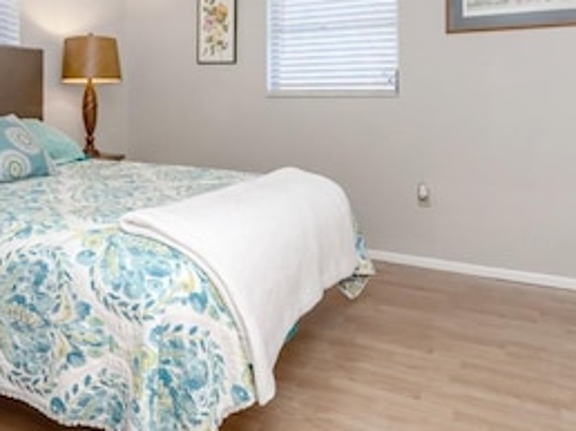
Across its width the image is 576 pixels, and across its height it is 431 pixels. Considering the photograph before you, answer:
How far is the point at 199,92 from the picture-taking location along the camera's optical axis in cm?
432

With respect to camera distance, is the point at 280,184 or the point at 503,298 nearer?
the point at 280,184

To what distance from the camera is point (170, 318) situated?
141 centimetres

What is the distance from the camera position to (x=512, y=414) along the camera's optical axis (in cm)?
222

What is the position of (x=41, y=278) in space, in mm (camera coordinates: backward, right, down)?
(-1522, -703, 170)

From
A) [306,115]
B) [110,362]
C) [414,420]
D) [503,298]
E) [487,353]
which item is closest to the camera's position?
[110,362]

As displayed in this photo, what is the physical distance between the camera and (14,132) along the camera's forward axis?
108 inches

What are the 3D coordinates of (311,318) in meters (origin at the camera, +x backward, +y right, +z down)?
(-2.98, 0.08, 0.48)

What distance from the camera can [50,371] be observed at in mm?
1538

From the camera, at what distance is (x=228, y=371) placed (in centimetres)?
150

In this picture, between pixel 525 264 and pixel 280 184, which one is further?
pixel 525 264

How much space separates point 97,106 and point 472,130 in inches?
105

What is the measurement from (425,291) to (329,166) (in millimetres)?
1076

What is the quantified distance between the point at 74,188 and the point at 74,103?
189 cm

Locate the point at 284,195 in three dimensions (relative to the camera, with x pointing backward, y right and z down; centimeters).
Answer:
(-220, -3, -9)

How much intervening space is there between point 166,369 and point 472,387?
1.39 meters

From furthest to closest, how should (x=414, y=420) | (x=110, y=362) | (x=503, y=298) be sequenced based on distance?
(x=503, y=298)
(x=414, y=420)
(x=110, y=362)

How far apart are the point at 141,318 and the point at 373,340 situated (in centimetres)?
156

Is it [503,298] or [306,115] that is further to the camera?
[306,115]

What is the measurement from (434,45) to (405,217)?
1134 millimetres

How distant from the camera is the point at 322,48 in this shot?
12.9 ft

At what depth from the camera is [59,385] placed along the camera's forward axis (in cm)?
153

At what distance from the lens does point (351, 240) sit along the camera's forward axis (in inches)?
106
